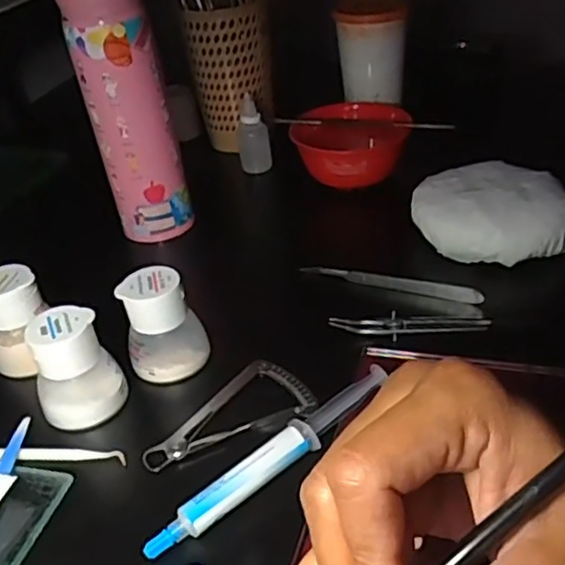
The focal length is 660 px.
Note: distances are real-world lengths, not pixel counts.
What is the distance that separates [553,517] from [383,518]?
5.0 cm

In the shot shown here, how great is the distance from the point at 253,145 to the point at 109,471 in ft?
1.20

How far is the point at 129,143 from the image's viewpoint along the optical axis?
20.54 inches

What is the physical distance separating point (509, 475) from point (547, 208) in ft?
1.05

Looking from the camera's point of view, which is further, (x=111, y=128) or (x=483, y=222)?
(x=111, y=128)

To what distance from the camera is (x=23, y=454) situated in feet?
1.28

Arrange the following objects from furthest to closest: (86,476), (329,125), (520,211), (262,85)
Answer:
(262,85) > (329,125) > (520,211) > (86,476)

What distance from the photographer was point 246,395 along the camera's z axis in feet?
1.34

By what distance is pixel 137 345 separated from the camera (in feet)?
1.38

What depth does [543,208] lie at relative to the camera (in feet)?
1.53

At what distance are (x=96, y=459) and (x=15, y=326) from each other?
11.1cm

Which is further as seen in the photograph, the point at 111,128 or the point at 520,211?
the point at 111,128

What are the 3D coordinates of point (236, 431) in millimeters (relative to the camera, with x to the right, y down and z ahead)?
(-26, 86, 384)

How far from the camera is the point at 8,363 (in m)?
0.45

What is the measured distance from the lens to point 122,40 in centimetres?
48.2

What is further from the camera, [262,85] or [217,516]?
[262,85]

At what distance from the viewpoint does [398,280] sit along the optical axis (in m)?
0.47

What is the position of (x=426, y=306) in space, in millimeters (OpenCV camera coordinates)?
(105, 17, 474)

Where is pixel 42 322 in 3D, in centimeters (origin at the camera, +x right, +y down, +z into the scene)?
(-13.9, 2.3, 39.3)

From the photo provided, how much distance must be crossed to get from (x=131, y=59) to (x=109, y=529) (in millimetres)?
325

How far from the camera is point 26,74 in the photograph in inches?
31.64

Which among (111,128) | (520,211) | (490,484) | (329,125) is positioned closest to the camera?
(490,484)

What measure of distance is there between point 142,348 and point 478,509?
0.887ft
